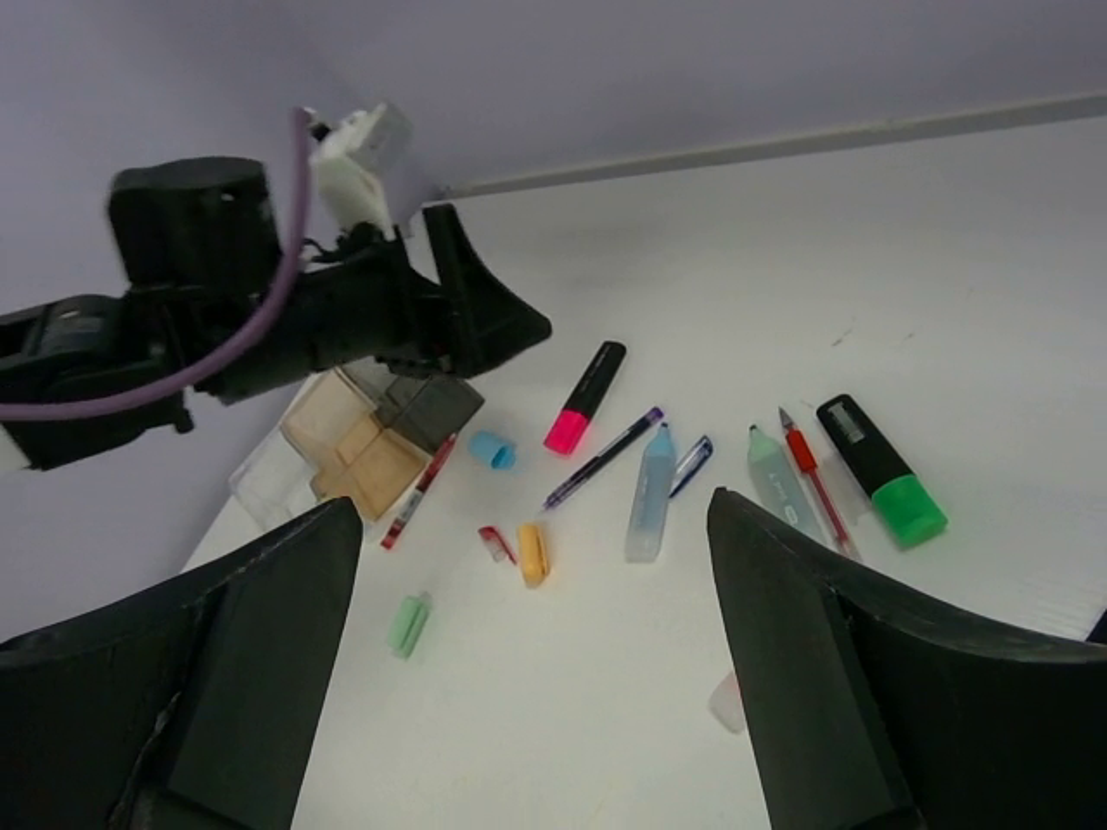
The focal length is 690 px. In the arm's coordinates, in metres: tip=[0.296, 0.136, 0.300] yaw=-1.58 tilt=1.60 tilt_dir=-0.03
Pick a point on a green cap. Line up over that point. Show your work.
Green cap: pixel (905, 505)
Spot straight below the gripper: (851, 786)
Offset right in the picture ≈ 0.070 m
Offset up in the picture ≈ 0.122 m
Picture right, in the arm's axes = (cos(yaw), sin(yaw)) = (cos(-1.58), sin(-1.58)) = (-0.009, -1.000)
Picture up, in the arm's axes = (-sin(yaw), cos(yaw)) = (1.000, -0.009)
Move = offset right * picture right + offset up * picture up = 0.070 * (-0.009, -1.000) + 0.122 * (1.000, -0.009) = (0.121, -0.071) m
Target = tip + move = (0.296, 0.136) + (0.121, -0.071) = (0.417, 0.065) m
Length of the move = sqrt(0.121^2 + (-0.071)^2) = 0.140 m
Lined up to begin with (within 0.02 m)? 0.140 >= 0.02, so no
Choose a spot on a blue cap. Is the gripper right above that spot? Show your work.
Blue cap: pixel (493, 450)
Spot straight below the gripper: (851, 786)
Offset right in the picture ≈ -0.206 m
Offset up in the picture ≈ 0.279 m
Picture right, in the arm's axes = (cos(yaw), sin(yaw)) = (cos(-1.58), sin(-1.58)) = (-0.009, -1.000)
Picture up, in the arm's axes = (-sin(yaw), cos(yaw)) = (1.000, -0.009)
Move = offset right * picture right + offset up * picture up = -0.206 * (-0.009, -1.000) + 0.279 * (1.000, -0.009) = (0.281, 0.203) m
Target = tip + move = (0.296, 0.136) + (0.281, 0.203) = (0.577, 0.339) m
Length of the move = sqrt(0.281^2 + 0.203^2) = 0.347 m
Lined up (within 0.02 m)? 0.347 >= 0.02, so no
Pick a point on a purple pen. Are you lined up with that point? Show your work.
Purple pen: pixel (640, 427)
Spot straight below the gripper: (851, 786)
Offset right in the picture ≈ -0.077 m
Offset up in the picture ≈ 0.251 m
Picture right, in the arm's axes = (cos(yaw), sin(yaw)) = (cos(-1.58), sin(-1.58)) = (-0.009, -1.000)
Picture up, in the arm's axes = (-sin(yaw), cos(yaw)) = (1.000, -0.009)
Move = offset right * picture right + offset up * picture up = -0.077 * (-0.009, -1.000) + 0.251 * (1.000, -0.009) = (0.252, 0.075) m
Target = tip + move = (0.296, 0.136) + (0.252, 0.075) = (0.548, 0.211) m
Length of the move = sqrt(0.252^2 + 0.075^2) = 0.263 m
Lined up (within 0.02 m)? 0.263 >= 0.02, so no
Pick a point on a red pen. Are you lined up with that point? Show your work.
Red pen: pixel (805, 459)
Spot straight below the gripper: (851, 786)
Offset right in the picture ≈ 0.027 m, after correcting for the viewing angle (in raw pixels, the point is left of the landing spot)
Offset up in the picture ≈ 0.176 m
Picture right, in the arm's axes = (cos(yaw), sin(yaw)) = (cos(-1.58), sin(-1.58)) = (-0.009, -1.000)
Picture up, in the arm's axes = (-sin(yaw), cos(yaw)) = (1.000, -0.009)
Move = offset right * picture right + offset up * picture up = 0.027 * (-0.009, -1.000) + 0.176 * (1.000, -0.009) = (0.176, -0.029) m
Target = tip + move = (0.296, 0.136) + (0.176, -0.029) = (0.472, 0.107) m
Length of the move = sqrt(0.176^2 + (-0.029)^2) = 0.178 m
Lined up (within 0.02 m)? 0.178 >= 0.02, so no
